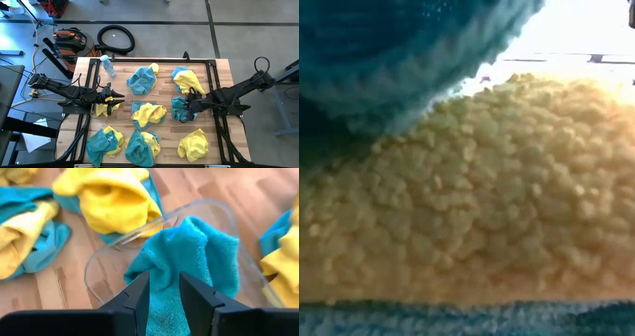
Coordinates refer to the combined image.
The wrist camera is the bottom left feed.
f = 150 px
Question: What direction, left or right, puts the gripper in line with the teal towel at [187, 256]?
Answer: right

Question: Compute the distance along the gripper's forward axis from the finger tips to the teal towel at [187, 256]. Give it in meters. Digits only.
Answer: 0.059

